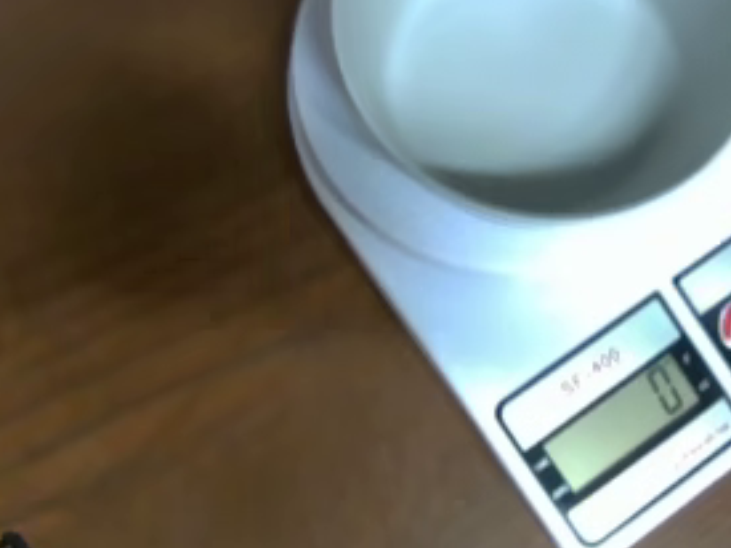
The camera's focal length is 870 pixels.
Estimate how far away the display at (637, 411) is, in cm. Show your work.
Actual size ≈ 5.1 cm
Opposite edges: (559, 468), (684, 377)
Size in the image = sqrt((684 - 559)^2 + (468 - 377)^2) = 155 px
Depth = focal length * actual size / size in the image = 870 * 5.1 / 155 = 28.6 cm
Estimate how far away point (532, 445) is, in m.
0.274
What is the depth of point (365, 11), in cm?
25.3
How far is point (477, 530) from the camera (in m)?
0.286
